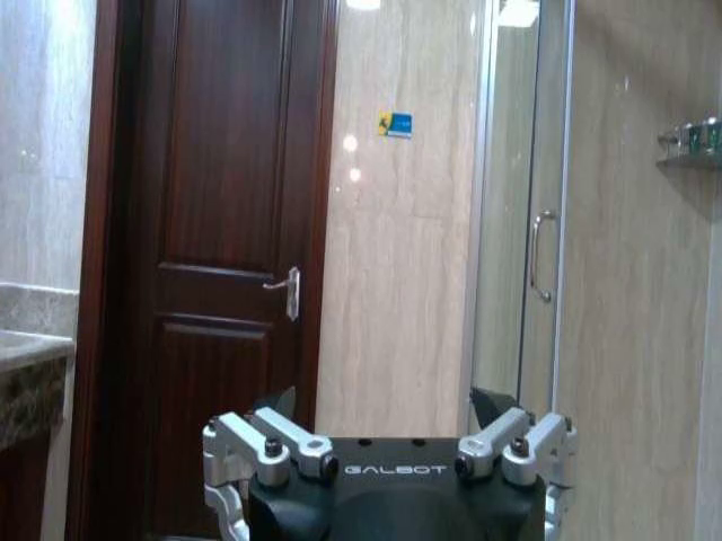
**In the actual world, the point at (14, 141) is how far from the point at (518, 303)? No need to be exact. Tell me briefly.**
Somewhere around 6 feet.

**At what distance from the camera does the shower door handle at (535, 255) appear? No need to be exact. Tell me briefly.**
Maybe 3 feet.

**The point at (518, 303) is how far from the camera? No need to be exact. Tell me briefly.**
Maybe 3 feet.

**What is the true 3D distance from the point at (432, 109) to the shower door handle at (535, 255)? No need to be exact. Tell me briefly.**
It's about 2 feet.

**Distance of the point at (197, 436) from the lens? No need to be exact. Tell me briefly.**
Looks like 4 feet.

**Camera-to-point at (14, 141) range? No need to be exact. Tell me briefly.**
Roughly 4 feet from the viewpoint.

